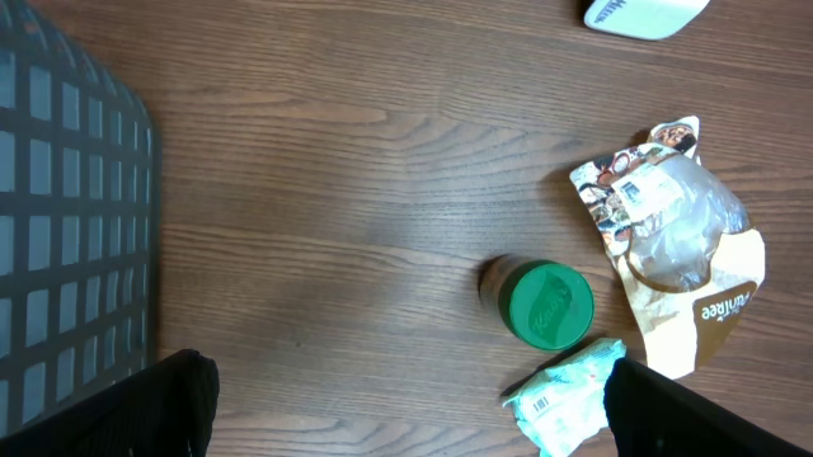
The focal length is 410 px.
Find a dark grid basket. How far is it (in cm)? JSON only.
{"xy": [80, 152], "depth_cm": 22.2}
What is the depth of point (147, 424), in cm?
7.5
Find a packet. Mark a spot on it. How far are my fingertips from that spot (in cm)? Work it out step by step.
Where the fingertips would meet: pixel (404, 375), depth ≈ 9.5 cm
Packet: pixel (684, 246), depth ≈ 35.8 cm
Forward = object depth - fingertip depth = 35.8 - 9.5 = 26.3 cm
Right of the fingertips ≈ 24.2 cm
Down from the fingertips ≈ -1.9 cm
Total distance = sqrt(forward^2 + right^2 + down^2) = sqrt(26.3^2 + 24.2^2 + (-1.9)^2) = 35.8 cm
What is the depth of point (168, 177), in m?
0.357
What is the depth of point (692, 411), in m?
0.069
